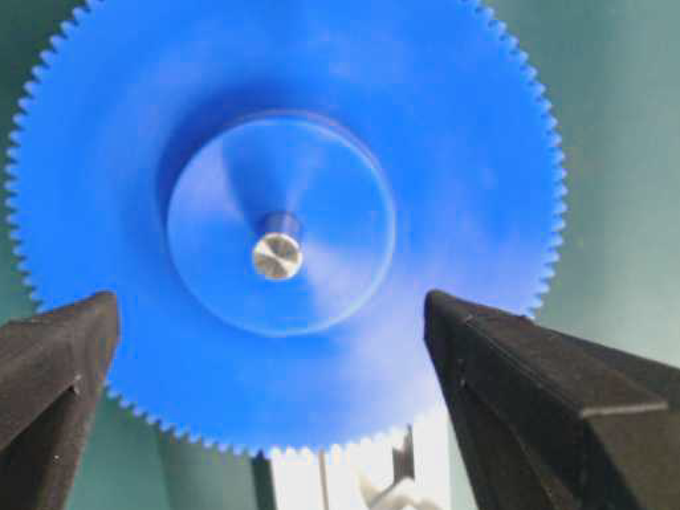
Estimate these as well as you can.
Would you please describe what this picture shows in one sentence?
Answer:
The picture shows a blue toothed gear with a raised round centre and a metal shaft, seen from above between two dark gripper fingers over a green surface.
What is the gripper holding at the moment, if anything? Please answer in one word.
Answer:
Nothing
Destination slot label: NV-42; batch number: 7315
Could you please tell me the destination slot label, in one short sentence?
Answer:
The destination slot label is NV-42.
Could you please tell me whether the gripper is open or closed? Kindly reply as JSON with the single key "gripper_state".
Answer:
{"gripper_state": "open"}
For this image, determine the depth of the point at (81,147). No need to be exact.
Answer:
roughly 198 millimeters
